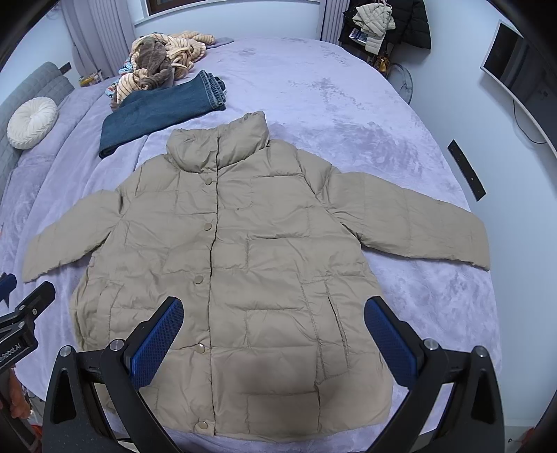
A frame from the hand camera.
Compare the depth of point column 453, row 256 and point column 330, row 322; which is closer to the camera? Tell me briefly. point column 330, row 322
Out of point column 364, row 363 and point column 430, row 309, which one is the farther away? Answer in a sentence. Point column 430, row 309 lies farther out.
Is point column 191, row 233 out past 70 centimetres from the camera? no
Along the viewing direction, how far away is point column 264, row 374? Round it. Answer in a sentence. It's 28 centimetres away.
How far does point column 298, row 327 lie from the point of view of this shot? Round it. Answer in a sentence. It's about 31 centimetres away.
